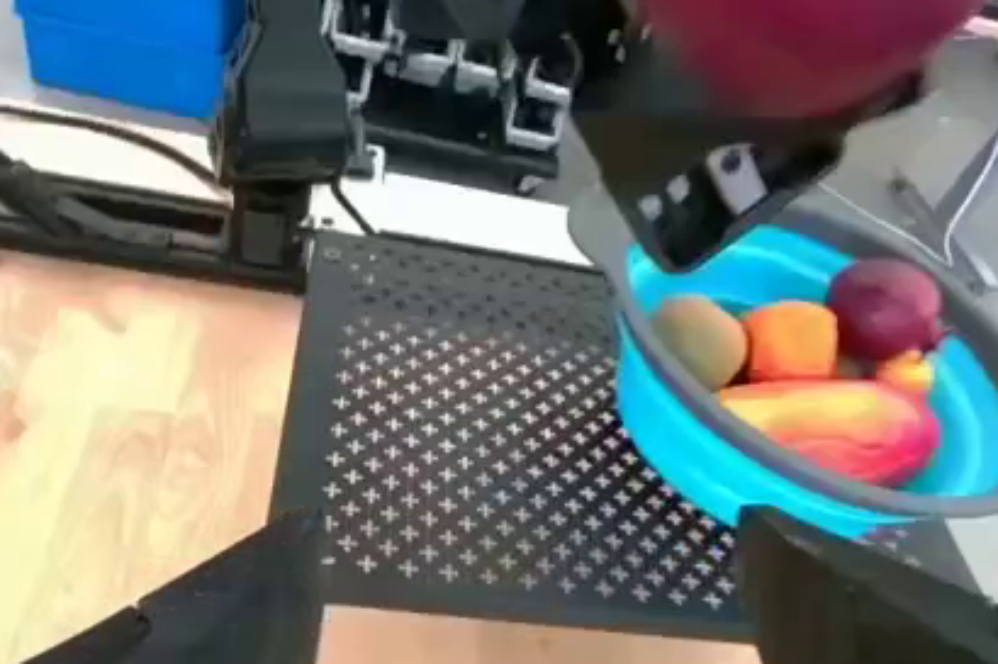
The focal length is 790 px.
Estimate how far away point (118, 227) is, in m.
0.550
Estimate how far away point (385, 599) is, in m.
0.291
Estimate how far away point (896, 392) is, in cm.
34.2
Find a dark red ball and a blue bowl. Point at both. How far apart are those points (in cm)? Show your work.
Dark red ball: pixel (887, 307), depth: about 34.7 cm
Blue bowl: pixel (814, 487), depth: about 27.9 cm
Difference in the image plane: about 9.8 cm
Depth difference = 34.7 - 27.9 = 6.8 cm
Straight-line distance = sqrt(difference in the image plane^2 + depth difference^2) = sqrt(9.8^2 + 6.8^2) = 11.9 cm
